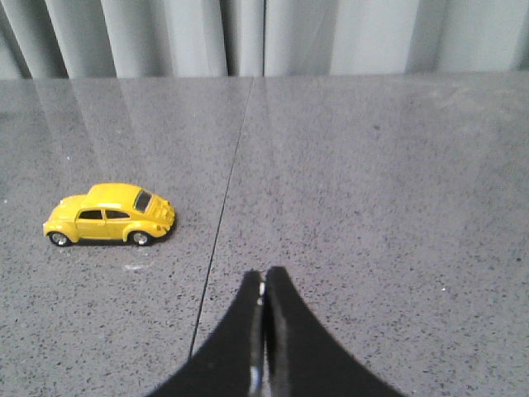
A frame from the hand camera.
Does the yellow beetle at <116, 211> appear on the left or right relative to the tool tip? The yellow beetle at <116, 211> is positioned to the gripper's left.
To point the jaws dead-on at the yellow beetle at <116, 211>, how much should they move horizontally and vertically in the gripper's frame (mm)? Aligning the claw with the yellow beetle at <116, 211> in the gripper's own frame takes 121 millimeters left and 61 millimeters down.
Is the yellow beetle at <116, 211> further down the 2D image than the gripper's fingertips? No.
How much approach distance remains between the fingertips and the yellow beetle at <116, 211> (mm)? The yellow beetle at <116, 211> lies ahead of the gripper tips, along the gripper axis, by 203 millimeters.
